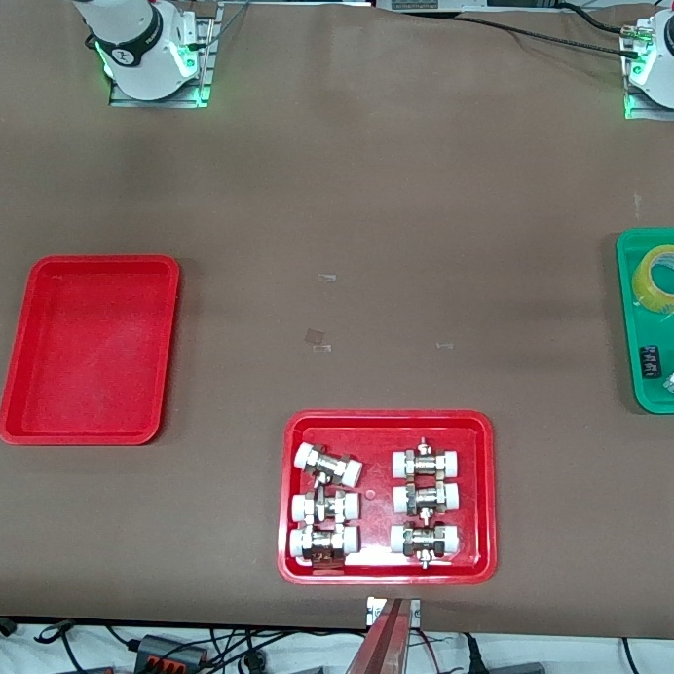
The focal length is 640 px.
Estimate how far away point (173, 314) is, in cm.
111.3
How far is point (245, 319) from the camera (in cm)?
112.1
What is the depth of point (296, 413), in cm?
103.9
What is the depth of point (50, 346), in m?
1.103
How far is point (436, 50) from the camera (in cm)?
130.1
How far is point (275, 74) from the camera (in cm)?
129.2
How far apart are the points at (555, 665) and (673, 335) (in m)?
0.568
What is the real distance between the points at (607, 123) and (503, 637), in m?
0.949
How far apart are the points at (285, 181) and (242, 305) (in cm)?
25.9
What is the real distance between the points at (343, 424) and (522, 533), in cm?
33.6
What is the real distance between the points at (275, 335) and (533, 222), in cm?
51.5
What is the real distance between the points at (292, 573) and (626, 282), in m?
0.733
